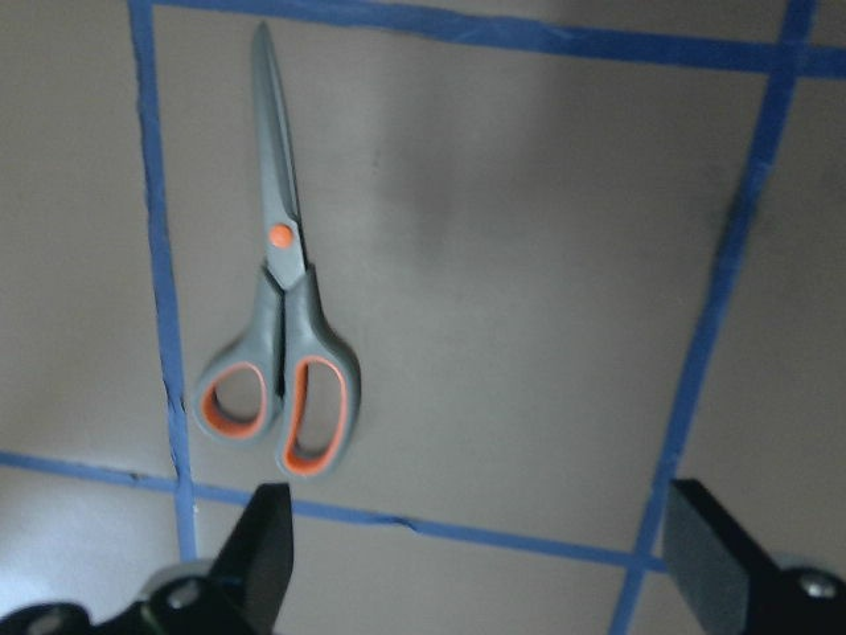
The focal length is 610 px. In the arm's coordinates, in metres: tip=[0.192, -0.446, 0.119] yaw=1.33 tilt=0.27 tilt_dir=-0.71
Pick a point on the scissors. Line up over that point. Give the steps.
Scissors: at (288, 338)
Spot straight below the gripper: (487, 349)
Error right in the image: about -0.092 m
Error up in the image: about 0.005 m
Image right, in the arm's axes = (cos(yaw), sin(yaw)) = (cos(1.33), sin(1.33)) = (0.238, 0.971)
Image up, in the arm's axes = (-sin(yaw), cos(yaw)) = (-0.971, 0.238)
Move = error right * image right + error up * image up = -0.092 * (0.238, 0.971) + 0.005 * (-0.971, 0.238) = (-0.027, -0.088) m
Target = tip + move = (0.192, -0.446) + (-0.027, -0.088) = (0.165, -0.534) m
Length of the move = sqrt((-0.027)^2 + (-0.088)^2) = 0.092 m
Lined up already (within 0.02 m)? 0.092 >= 0.02, so no
